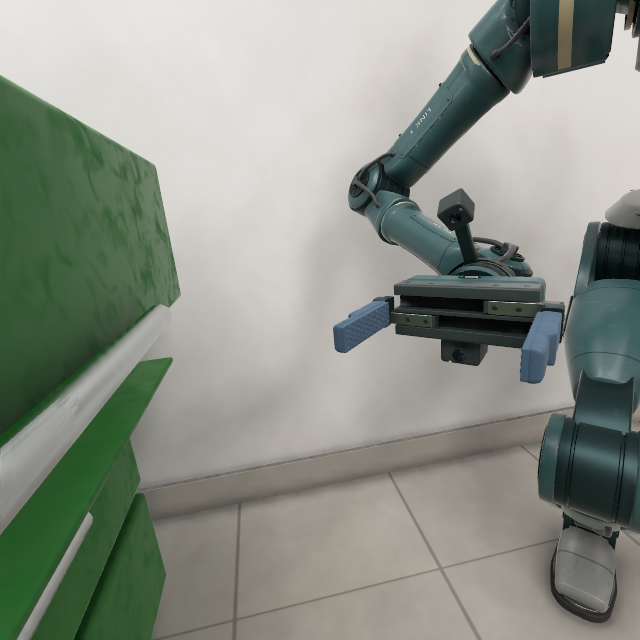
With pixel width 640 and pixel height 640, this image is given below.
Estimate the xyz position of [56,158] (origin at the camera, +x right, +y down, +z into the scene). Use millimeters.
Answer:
(-163, -100, 226)

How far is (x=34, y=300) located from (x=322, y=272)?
2.198ft

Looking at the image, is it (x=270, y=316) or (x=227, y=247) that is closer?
(x=227, y=247)

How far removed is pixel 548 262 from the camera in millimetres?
928

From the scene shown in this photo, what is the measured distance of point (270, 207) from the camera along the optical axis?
775 mm

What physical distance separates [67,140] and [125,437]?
0.241m

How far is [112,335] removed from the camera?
273mm

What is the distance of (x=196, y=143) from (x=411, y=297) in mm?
605

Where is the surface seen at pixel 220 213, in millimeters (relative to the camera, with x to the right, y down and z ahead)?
(-207, -221, 760)

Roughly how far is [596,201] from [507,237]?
249 mm

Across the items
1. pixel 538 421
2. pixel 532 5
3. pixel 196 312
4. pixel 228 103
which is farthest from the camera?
pixel 538 421

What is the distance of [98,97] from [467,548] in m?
1.137

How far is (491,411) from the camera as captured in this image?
3.336 ft

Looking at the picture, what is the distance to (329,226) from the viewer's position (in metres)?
0.807

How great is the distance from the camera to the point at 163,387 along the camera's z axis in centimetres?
83.4

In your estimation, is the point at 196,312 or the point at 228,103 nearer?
the point at 228,103

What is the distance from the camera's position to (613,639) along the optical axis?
58.2 centimetres

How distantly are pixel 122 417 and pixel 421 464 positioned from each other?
0.855 m

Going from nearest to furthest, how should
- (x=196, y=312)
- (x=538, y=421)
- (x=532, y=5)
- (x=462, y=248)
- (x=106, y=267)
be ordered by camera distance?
(x=106, y=267) → (x=462, y=248) → (x=532, y=5) → (x=196, y=312) → (x=538, y=421)

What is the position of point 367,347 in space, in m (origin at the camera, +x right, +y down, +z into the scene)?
(0.117, 0.068, 0.899)

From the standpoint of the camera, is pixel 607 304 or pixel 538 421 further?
pixel 538 421

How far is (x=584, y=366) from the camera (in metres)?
0.461

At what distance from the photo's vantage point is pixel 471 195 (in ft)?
2.777
